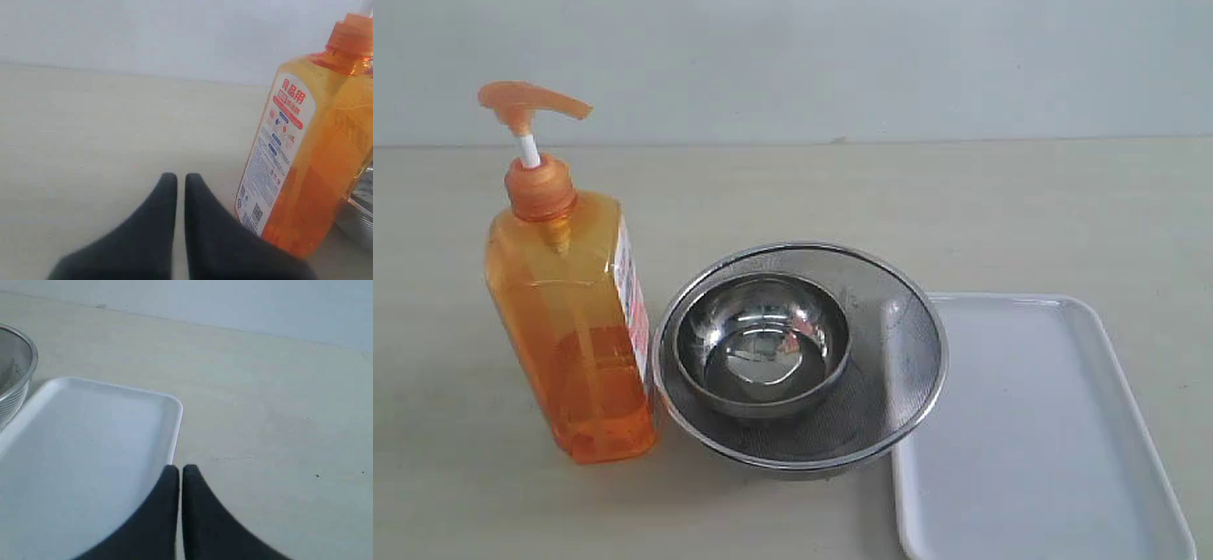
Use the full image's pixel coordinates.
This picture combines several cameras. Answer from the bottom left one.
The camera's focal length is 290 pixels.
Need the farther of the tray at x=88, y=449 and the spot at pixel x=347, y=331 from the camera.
spot at pixel x=347, y=331
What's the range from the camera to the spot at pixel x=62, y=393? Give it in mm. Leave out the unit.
384
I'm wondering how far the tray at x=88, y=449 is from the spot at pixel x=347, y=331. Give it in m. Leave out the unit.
0.589
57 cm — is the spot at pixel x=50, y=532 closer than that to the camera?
Yes
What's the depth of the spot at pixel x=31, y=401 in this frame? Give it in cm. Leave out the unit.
35.0
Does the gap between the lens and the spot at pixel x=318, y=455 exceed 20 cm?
Yes
